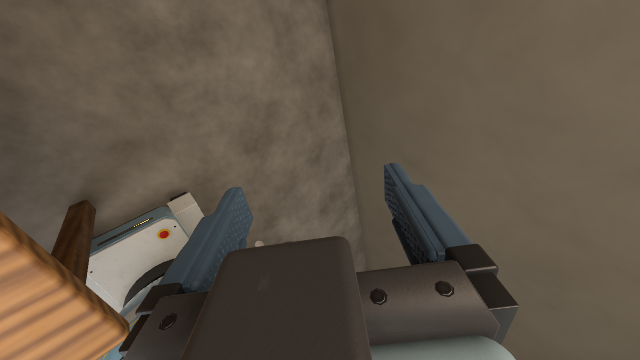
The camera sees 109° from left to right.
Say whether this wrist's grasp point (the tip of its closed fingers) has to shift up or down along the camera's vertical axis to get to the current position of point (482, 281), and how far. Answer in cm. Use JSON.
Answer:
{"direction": "down", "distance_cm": 2.3}

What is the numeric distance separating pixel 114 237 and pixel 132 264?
0.423 ft

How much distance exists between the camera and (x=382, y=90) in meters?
1.409

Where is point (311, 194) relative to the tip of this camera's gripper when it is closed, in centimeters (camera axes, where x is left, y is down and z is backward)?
(6.2, 10.3, -160.7)

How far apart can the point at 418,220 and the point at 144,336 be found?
0.335ft

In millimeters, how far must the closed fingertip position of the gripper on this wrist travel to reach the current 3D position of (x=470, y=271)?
101

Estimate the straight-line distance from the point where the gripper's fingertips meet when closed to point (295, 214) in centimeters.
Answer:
158.5

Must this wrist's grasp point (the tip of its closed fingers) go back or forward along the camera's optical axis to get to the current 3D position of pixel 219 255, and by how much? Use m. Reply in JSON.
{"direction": "back", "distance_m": 0.045}

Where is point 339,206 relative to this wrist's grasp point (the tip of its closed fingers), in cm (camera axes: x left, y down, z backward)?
(-17.7, 22.6, -187.0)

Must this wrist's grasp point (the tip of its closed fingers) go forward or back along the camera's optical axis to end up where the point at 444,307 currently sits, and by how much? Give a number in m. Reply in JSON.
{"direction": "back", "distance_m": 0.100}

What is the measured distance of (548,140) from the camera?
0.944 metres

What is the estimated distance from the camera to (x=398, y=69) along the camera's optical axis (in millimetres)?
1272

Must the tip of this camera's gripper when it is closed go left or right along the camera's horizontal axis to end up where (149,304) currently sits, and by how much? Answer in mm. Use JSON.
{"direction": "left", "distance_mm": 58}

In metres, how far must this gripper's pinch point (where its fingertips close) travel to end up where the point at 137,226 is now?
1.096

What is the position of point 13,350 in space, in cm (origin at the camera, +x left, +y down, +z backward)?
(51.6, 28.7, -38.5)

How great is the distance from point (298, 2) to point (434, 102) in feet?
3.101

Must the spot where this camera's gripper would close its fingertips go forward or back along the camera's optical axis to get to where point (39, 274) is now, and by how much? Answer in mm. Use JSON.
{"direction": "forward", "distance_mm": 223}

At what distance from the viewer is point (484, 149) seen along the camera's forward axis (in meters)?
1.139

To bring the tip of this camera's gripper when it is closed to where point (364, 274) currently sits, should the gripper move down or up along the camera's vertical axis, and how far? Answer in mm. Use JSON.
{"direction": "down", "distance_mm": 20}

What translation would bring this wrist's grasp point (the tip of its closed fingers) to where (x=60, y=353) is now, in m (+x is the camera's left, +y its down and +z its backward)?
(0.481, 0.315, -0.269)
